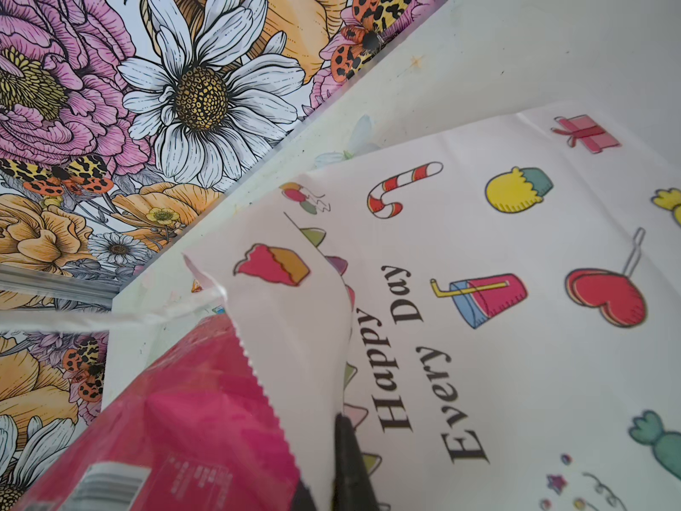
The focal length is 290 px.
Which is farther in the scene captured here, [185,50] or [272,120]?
[272,120]

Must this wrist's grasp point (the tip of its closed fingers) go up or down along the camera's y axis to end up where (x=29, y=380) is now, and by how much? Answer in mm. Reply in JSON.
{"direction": "down", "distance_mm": 203}

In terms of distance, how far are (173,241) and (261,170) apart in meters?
0.340

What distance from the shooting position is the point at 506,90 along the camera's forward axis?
0.329m

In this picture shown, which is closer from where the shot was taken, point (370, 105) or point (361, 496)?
point (361, 496)

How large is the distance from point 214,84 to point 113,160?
232mm

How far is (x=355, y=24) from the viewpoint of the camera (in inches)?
17.39

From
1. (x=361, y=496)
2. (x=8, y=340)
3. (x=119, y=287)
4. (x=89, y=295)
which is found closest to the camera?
(x=361, y=496)

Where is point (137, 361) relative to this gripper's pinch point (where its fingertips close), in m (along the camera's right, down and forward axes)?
(-0.449, 0.165, 0.520)

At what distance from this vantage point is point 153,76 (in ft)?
1.380

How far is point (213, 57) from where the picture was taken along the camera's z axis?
42.4 cm

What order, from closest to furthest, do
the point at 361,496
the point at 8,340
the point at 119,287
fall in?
the point at 361,496
the point at 8,340
the point at 119,287

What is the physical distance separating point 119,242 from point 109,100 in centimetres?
35.3

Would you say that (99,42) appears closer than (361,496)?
No

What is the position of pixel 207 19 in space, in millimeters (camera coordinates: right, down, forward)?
(-175, -289, 387)

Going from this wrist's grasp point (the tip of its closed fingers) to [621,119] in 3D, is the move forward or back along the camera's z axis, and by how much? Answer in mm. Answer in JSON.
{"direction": "forward", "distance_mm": 173}

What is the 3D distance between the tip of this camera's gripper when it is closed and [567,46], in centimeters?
40.7

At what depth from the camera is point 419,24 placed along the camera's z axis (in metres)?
0.442

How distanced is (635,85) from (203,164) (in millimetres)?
603

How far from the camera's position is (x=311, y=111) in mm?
533

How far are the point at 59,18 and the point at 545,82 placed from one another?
556 millimetres

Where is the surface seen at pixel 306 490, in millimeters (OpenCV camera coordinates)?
(-8, 48, 60)

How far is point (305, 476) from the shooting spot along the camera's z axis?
6.4cm

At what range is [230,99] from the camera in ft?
1.562

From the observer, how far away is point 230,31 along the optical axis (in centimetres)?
40.5

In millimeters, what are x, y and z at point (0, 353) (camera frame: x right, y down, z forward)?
(-737, 197, 586)

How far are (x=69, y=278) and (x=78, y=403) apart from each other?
29.5cm
